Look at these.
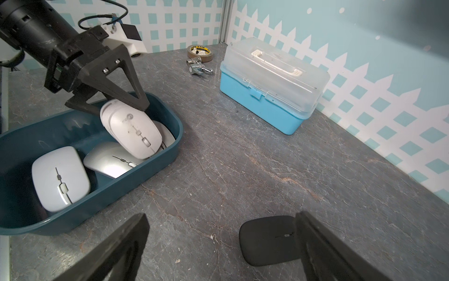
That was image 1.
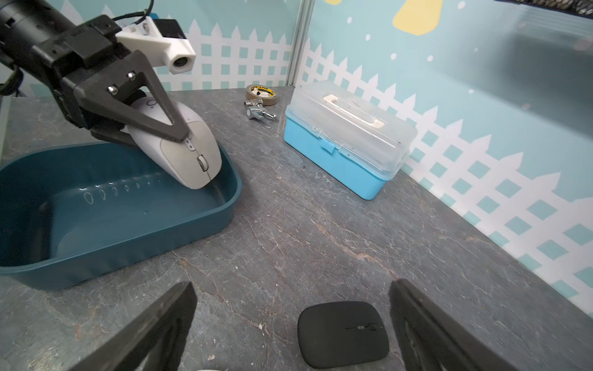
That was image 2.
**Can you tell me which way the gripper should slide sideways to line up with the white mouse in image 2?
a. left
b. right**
a. left

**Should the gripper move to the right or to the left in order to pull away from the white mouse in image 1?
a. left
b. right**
b. right

